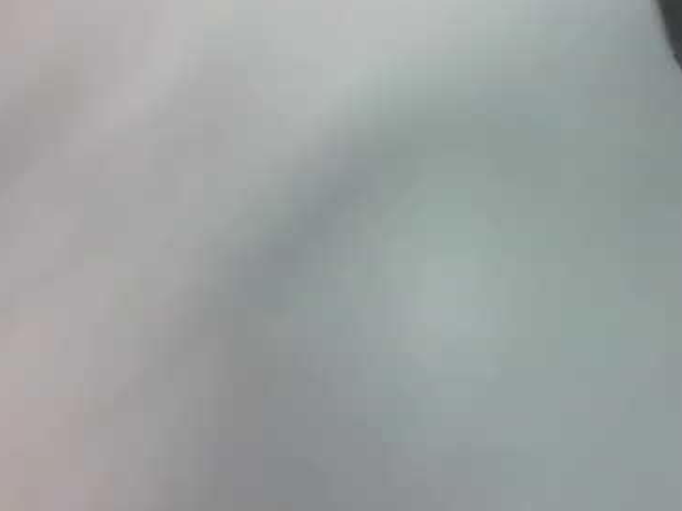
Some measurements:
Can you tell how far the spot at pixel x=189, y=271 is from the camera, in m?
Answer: 0.450
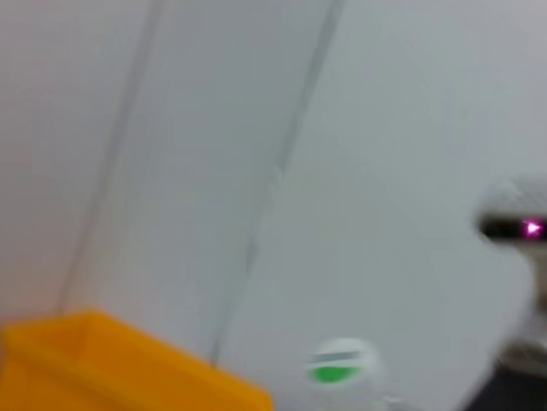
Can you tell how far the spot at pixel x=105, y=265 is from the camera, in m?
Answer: 0.614
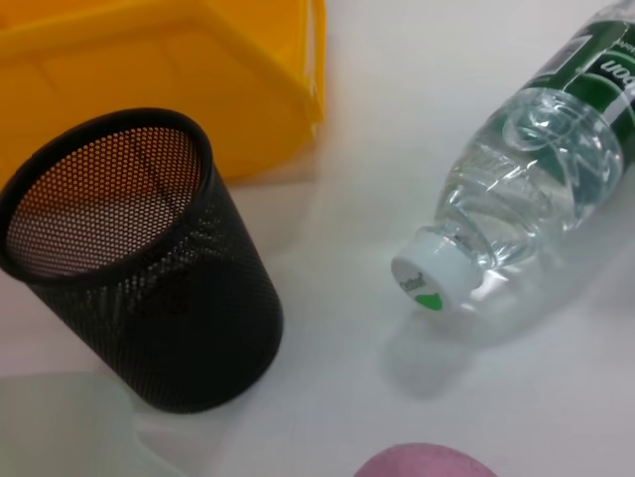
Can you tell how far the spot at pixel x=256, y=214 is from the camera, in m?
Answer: 0.329
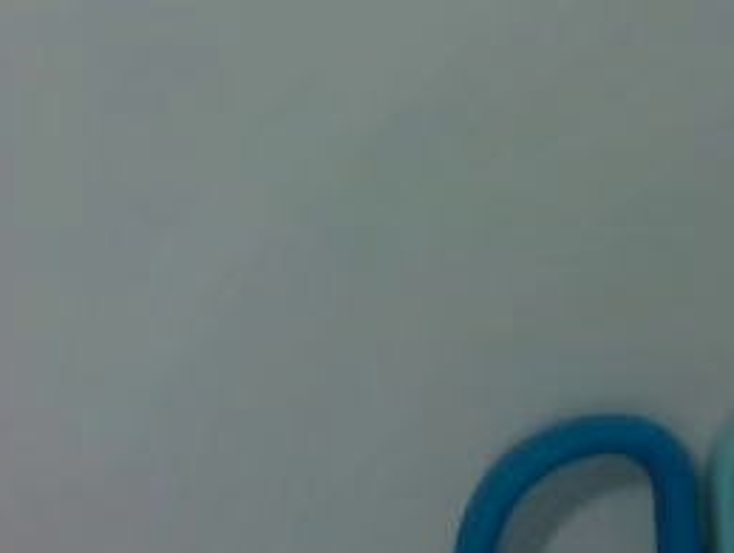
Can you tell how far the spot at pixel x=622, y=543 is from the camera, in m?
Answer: 0.189
